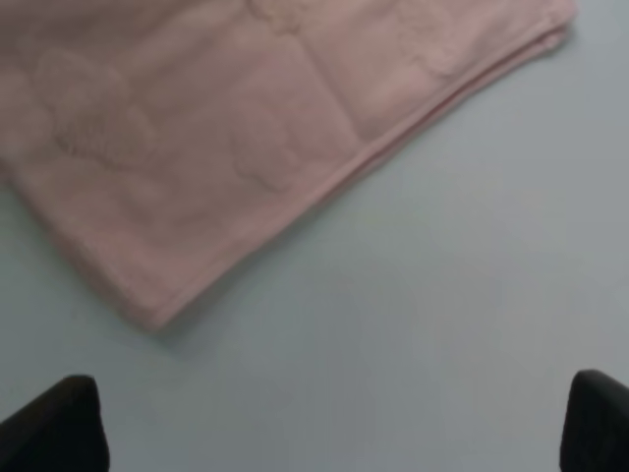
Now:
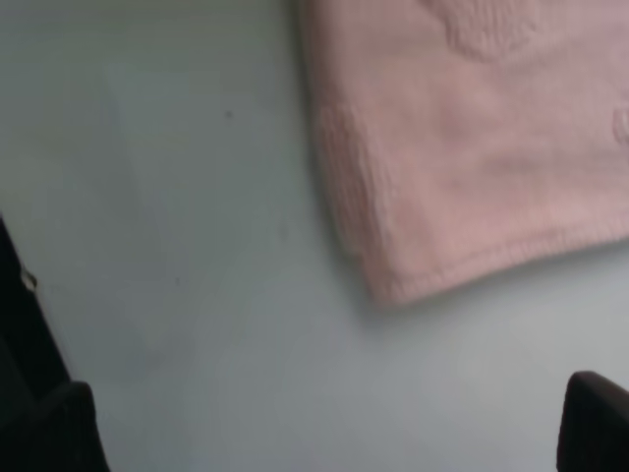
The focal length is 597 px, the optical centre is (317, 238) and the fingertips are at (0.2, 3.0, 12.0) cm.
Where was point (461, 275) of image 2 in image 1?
[190, 293]
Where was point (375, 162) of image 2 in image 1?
[94, 251]
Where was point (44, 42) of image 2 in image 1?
out of view
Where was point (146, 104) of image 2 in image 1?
out of view
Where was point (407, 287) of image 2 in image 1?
[158, 315]
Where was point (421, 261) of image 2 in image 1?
[158, 295]
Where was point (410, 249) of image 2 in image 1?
[145, 291]
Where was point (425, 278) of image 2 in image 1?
[166, 305]
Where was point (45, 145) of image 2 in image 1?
out of view
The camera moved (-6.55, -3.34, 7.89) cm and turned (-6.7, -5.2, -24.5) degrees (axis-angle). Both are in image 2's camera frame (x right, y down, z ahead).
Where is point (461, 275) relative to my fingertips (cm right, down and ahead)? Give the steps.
Same point in image 1: (190, 293)
Lens distortion: small
Corrected for the turn = (190, 293) rotated by (6.7, 5.2, 24.5) degrees = (248, 179)
Disparity in x = 248 - 461 = -213 px
Pixels from centre = 248 - 317 = -69 px
Depth = (focal length * move right - pixels from centre * move ahead) / disparity = (597 * (-6.55) - (-69) * 7.89) / (-213) = (-3910.35 - (-544.41)) / (-213) = -3365.94 / (-213) = 15.8 cm
Right of the camera = (x - centre x) * depth / focal length = (461 - 317) * 15.8 / 597 = 3.8 cm
Down from the camera = (y - centre y) * depth / focal length = (275 - 238) * 15.8 / 597 = 1.0 cm
From the fingertips = (right, down, depth) - fingertips = (3.8, 1.0, 15.8) - (0.2, 3.0, 12.0) = (3.6, -2.0, 3.8) cm
If I closed now, would that point be between the fingertips? no
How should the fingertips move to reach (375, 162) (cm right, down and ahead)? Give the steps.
Same point in image 1: (94, 251)
Lens distortion: small
Corrected for the turn = (94, 251) rotated by (6.7, 5.2, 24.5) degrees = (179, 103)
Disparity in x = 179 - 375 = -196 px
Pixels from centre = 179 - 317 = -138 px
Depth = (focal length * move right - pixels from centre * move ahead) / disparity = (597 * (-6.55) - (-138) * 7.89) / (-196) = (-3910.35 - (-1088.82)) / (-196) = -2821.53 / (-196) = 14.4 cm
Right of the camera = (x - centre x) * depth / focal length = (375 - 317) * 14.4 / 597 = 1.4 cm
Down from the camera = (y - centre y) * depth / focal length = (162 - 238) * 14.4 / 597 = -1.8 cm
From the fingertips = (right, down, depth) - fingertips = (1.4, -1.8, 14.4) - (0.2, 3.0, 12.0) = (1.2, -4.8, 2.4) cm
If I closed now, would that point be between the fingertips? no
